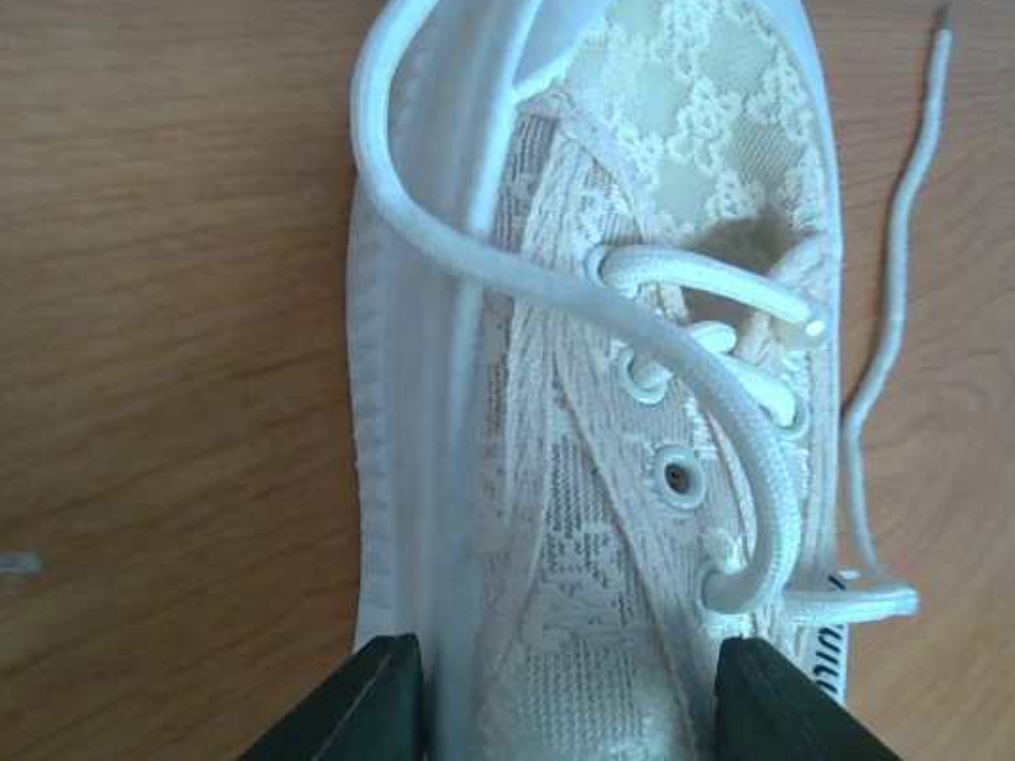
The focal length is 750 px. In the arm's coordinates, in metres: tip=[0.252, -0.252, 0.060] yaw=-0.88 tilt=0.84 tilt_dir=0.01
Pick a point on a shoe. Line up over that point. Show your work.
Shoe: at (592, 526)
Where the gripper would land: (571, 682)
Error right in the picture ≈ -0.003 m
Error up in the picture ≈ 0.020 m
Picture right, in the arm's axes = (cos(yaw), sin(yaw)) = (cos(-0.88), sin(-0.88)) = (0.637, -0.771)
Picture up, in the arm's axes = (-sin(yaw), cos(yaw)) = (0.771, 0.637)
Move = error right · picture right + error up · picture up = -0.003 · (0.637, -0.771) + 0.020 · (0.771, 0.637) = (0.014, 0.015) m
New position = tip + move = (0.252, -0.252) + (0.014, 0.015) = (0.266, -0.237) m
Length of the move = √(0.014² + 0.015²) = 0.021 m
Lined up before moving (within 0.02 m)? 0.021 ≥ 0.02, so no
